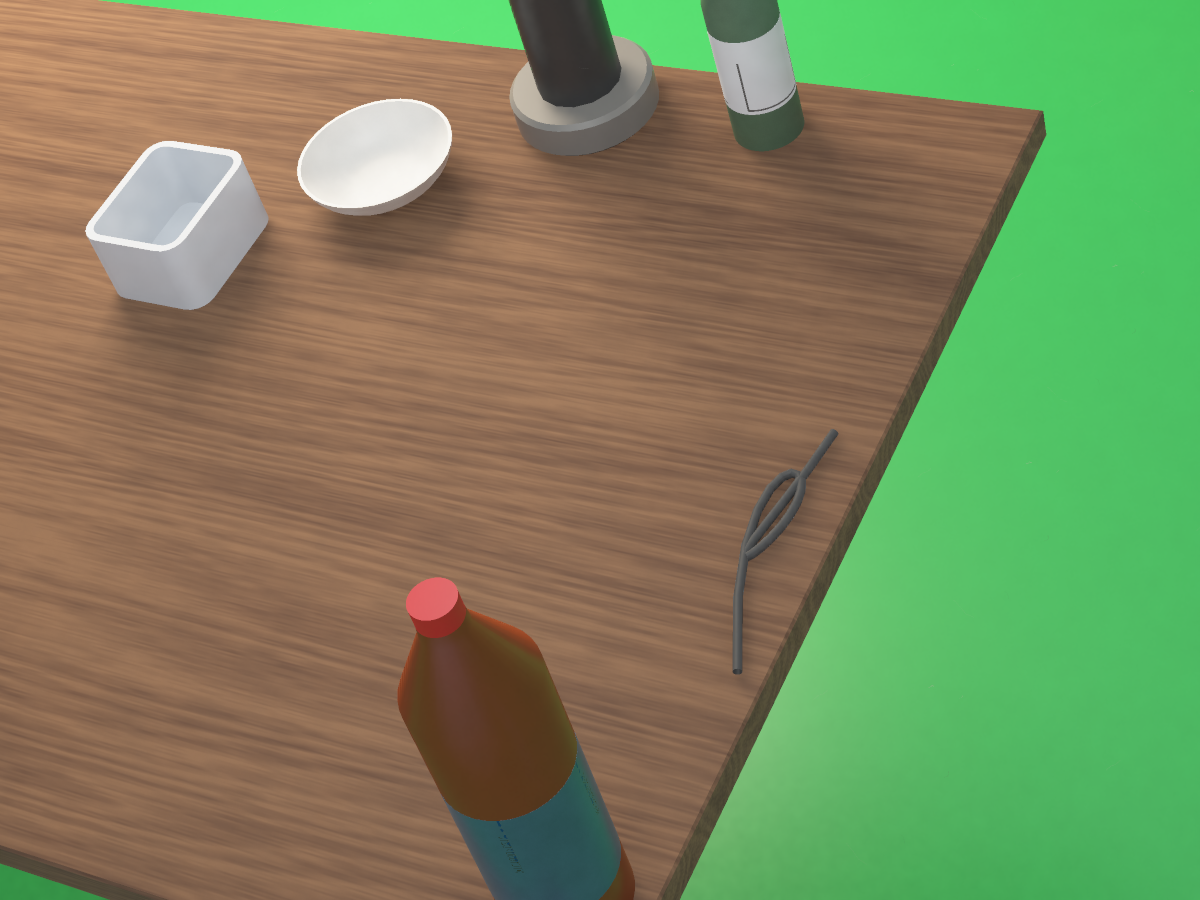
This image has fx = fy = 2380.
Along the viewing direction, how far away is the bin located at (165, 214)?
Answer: 2.1 meters
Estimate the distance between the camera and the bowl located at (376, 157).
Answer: 2.1 meters
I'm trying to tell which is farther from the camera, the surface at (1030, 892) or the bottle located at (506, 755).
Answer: the surface at (1030, 892)
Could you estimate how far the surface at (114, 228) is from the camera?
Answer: 2.0 meters
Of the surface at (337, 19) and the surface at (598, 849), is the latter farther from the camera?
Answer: nope
